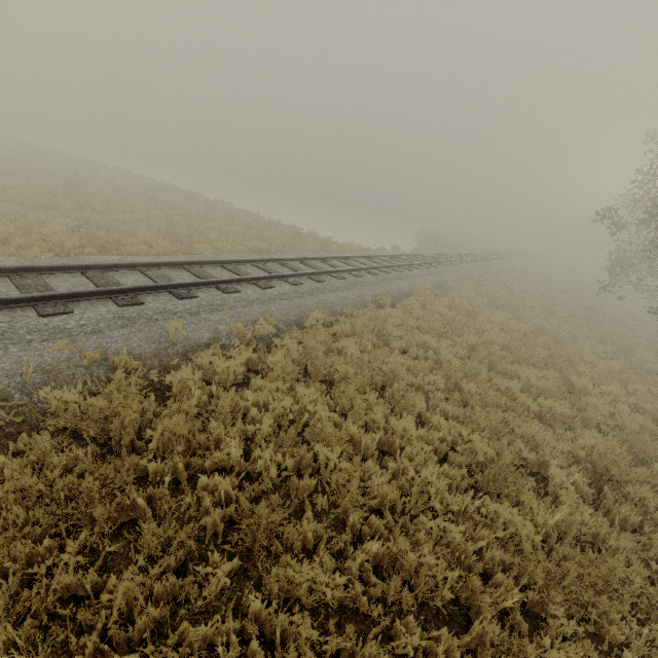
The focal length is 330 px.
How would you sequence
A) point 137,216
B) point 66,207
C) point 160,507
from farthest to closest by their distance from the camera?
point 137,216 > point 66,207 > point 160,507

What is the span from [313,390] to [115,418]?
119 inches

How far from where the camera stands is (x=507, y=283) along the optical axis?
2122cm

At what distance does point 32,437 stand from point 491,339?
11.2 metres

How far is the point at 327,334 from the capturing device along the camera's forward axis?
7.98 m

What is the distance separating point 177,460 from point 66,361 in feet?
8.30

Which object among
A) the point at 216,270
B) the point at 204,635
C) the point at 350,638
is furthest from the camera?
the point at 216,270

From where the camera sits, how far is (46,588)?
9.37ft

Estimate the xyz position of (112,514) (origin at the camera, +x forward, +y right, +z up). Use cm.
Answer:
(350, -230, -198)

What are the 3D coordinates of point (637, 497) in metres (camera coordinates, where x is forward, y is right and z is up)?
(5.25, 4.93, -2.68)

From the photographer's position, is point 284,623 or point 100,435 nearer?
point 284,623

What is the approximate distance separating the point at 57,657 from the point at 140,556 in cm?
83

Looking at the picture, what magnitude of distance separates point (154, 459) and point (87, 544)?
4.02ft

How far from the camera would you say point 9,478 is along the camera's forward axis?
11.7ft

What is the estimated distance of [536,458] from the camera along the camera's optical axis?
5855 millimetres

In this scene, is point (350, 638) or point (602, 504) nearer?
point (350, 638)

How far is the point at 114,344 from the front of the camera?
5.61 metres

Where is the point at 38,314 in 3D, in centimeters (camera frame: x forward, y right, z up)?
(556, -491, 25)

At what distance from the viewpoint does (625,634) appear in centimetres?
367

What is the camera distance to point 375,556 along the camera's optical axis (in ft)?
12.3

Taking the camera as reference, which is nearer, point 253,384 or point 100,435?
point 100,435
